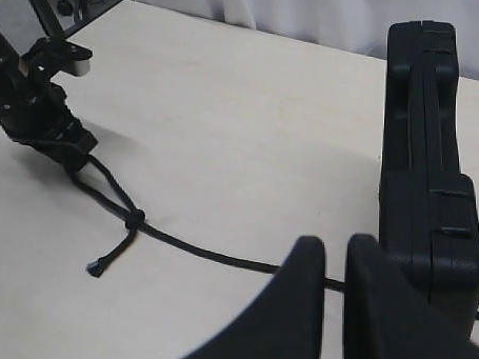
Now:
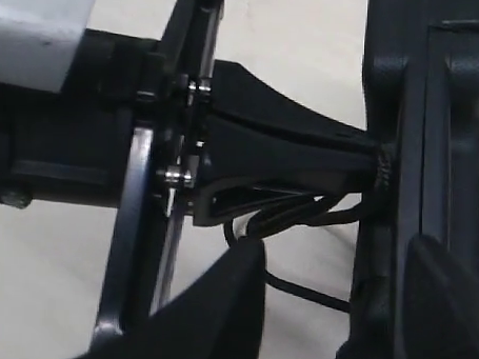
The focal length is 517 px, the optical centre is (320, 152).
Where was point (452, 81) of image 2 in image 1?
[437, 74]
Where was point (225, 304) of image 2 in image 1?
on the gripper
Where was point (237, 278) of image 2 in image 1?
on the gripper
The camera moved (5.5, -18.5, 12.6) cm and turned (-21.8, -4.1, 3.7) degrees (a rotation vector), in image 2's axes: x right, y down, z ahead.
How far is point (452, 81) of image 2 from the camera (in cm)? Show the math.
In image 1: (437, 74)
Lens distortion: small
Without the rotation = (437, 74) rotated by (21.8, 4.1, -3.7) degrees = (485, -166)
Shift in y = -166 − 81 = -247 px
Pixels from centre = -166 − 152 = -318 px
Depth = (focal length × move down − pixels from centre × move ahead) / shift = (517 × (-18.5) − (-318) × 12.6) / (-247) = (-9564.5 − (-4006.8)) / (-247) = -5557.7 / (-247) = 22.5 cm
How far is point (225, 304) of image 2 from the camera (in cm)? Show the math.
In image 1: it moves with the camera, so can't triangulate
Depth ≈ 8.4 cm
